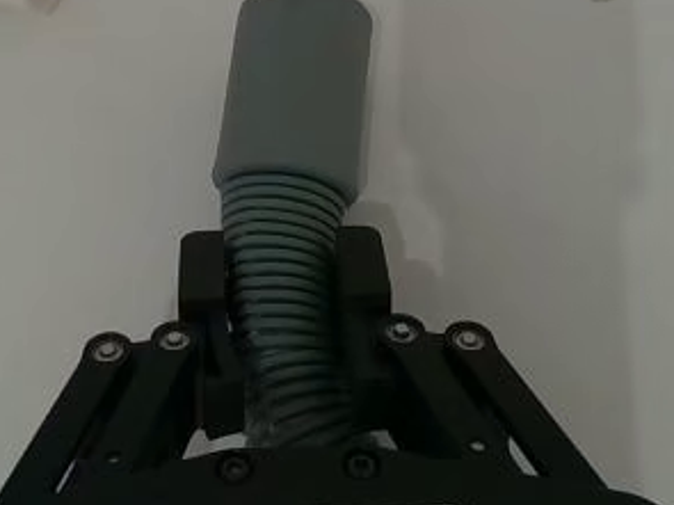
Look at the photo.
Can you tell me whether pixel (10, 165) or pixel (645, 405) is closer to the camera?
Answer:
pixel (645, 405)
What distance is pixel (421, 42) from the camera at (centimetres)? Round it. Just the number.
Answer:
18
Pixel (668, 380) is less than 7 centimeters from camera, true?
Answer:
No.
Tell me the distance from the camera to pixel (101, 364). Use centimetres. Round it. Just the number.
Answer:
15
